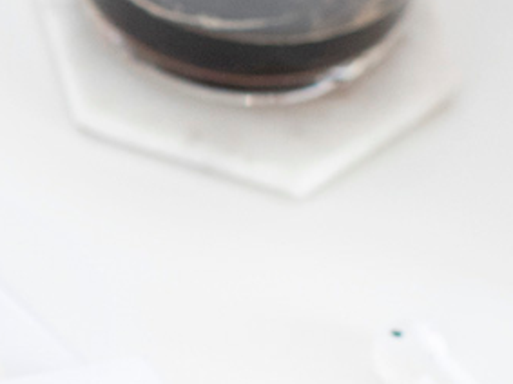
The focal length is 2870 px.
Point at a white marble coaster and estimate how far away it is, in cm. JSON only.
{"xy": [232, 122], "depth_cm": 63.7}
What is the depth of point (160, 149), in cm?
63.0
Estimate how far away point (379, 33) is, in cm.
63.7
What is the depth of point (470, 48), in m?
0.66
